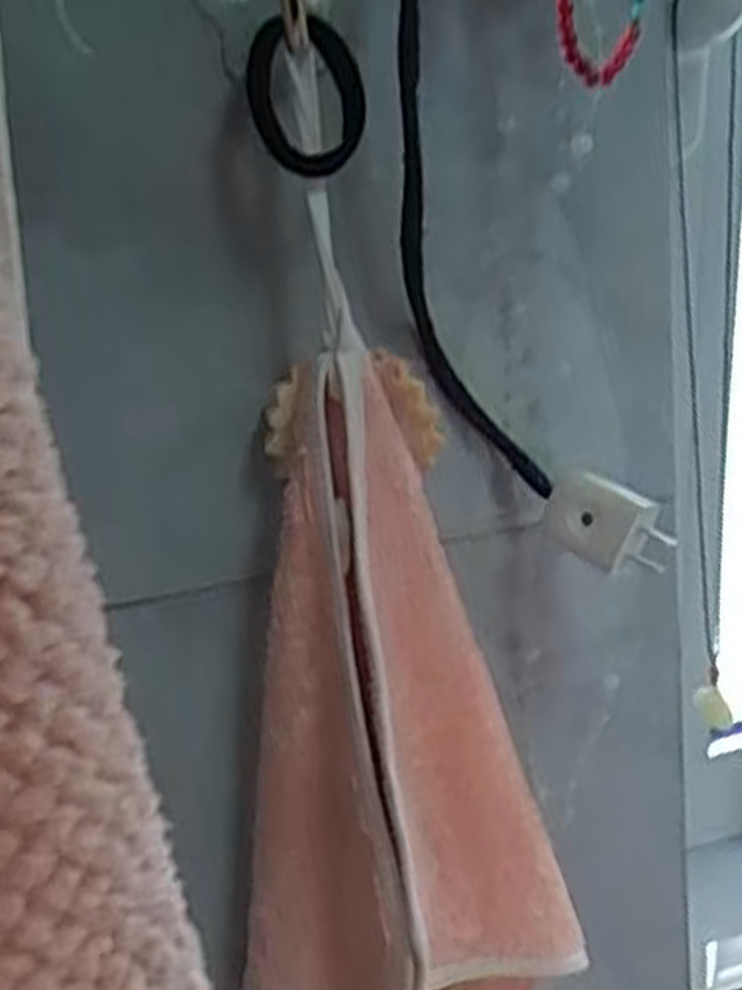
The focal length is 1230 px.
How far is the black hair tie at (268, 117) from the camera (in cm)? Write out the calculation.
Edges: (312, 12), (312, 179)
Physical size ≈ 6.3 cm
Size in pixels = 179 − 12 = 167 px
Depth = focal length × physical size / size in pixels = 1230 × 6.3 / 167 = 46.4 cm
